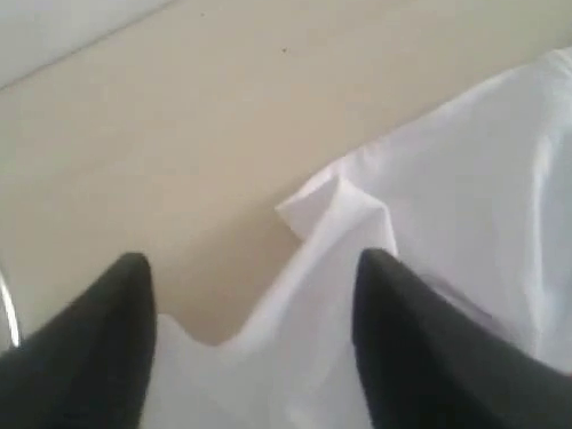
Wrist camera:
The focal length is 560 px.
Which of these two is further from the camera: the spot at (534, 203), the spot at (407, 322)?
the spot at (534, 203)
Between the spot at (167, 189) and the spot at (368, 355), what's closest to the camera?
the spot at (368, 355)
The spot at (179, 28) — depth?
28.0 cm
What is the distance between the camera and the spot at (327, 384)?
24.8 cm
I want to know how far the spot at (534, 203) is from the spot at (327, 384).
12.1 cm
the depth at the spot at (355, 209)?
26.2 cm
